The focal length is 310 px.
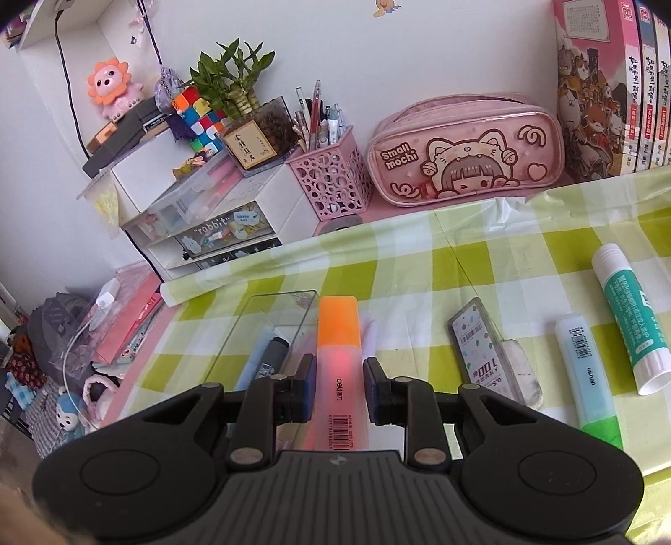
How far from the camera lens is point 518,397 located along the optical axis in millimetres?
142

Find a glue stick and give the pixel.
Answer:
(629,319)

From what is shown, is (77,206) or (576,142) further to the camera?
(77,206)

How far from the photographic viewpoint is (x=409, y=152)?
295mm

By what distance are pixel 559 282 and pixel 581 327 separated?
57mm

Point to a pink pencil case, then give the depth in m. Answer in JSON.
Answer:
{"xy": [466, 151], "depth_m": 0.277}

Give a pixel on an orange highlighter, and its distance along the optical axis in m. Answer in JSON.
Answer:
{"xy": [339, 336], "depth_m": 0.158}

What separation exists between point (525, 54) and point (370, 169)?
0.25m

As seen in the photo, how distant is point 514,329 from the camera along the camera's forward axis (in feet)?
0.64

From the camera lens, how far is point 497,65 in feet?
0.86

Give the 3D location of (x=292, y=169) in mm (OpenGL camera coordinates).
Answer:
(-57, 153, -372)

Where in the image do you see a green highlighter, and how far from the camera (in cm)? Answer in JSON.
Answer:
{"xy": [587, 377], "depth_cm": 13.1}

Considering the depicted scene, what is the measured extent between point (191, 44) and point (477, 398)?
1.618 ft

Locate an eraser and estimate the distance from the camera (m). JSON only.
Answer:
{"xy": [522, 373], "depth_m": 0.159}

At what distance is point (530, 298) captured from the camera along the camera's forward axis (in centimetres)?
20.4

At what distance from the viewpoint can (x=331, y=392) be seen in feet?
0.44

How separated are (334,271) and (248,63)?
11.60 inches

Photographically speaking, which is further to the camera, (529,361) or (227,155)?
(227,155)

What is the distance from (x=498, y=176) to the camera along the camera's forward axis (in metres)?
0.29

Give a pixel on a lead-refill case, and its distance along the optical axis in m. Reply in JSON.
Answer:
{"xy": [478, 348], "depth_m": 0.182}

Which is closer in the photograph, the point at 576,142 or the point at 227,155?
the point at 576,142

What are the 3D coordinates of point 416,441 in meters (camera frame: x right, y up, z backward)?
(0.018, -0.034, -0.063)

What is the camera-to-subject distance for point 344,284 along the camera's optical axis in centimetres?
30.6
